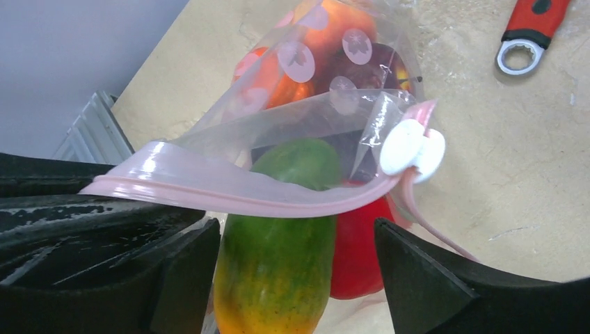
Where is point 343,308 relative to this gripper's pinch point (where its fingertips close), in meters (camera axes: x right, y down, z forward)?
(0.044, 0.108, 0.147)

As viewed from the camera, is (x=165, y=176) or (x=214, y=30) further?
(x=214, y=30)

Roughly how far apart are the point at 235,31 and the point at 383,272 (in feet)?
1.161

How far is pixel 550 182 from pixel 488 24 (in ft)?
0.480

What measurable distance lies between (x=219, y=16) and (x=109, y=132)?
0.243m

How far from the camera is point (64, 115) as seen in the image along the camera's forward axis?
0.473 m

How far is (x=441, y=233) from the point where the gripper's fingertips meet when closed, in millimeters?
174

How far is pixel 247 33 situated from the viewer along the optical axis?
374 millimetres

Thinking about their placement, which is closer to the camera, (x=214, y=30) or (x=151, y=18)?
(x=214, y=30)

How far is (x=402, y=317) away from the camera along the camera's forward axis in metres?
0.109

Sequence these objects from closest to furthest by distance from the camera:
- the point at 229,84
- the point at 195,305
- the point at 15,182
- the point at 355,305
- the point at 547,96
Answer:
1. the point at 15,182
2. the point at 195,305
3. the point at 547,96
4. the point at 355,305
5. the point at 229,84

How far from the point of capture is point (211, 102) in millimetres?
387

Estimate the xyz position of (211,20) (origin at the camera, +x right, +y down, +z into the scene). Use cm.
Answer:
(-11.9, -20.1, 40.1)

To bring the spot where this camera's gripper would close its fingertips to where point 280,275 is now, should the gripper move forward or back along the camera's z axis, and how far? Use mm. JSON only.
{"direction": "back", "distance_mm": 26}

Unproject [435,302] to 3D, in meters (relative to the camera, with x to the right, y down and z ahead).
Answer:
(0.037, 0.036, 0.082)

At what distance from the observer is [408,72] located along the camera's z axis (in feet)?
0.870

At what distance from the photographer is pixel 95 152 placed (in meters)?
0.463

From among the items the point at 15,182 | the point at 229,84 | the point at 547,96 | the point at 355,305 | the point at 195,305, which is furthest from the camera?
the point at 229,84

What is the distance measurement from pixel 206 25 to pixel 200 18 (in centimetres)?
1.7

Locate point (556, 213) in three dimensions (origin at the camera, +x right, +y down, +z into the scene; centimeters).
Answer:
(20.0, 3.3, 23.4)

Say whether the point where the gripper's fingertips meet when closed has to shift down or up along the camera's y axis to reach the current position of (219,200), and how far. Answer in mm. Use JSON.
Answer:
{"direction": "up", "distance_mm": 18}

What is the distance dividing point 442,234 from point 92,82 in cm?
52.3

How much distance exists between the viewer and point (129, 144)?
0.442 metres

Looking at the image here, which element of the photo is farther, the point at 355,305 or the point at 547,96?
the point at 355,305

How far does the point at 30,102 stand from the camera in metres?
0.428

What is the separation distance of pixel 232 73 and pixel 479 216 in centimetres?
31.2

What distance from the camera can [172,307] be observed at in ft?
0.304
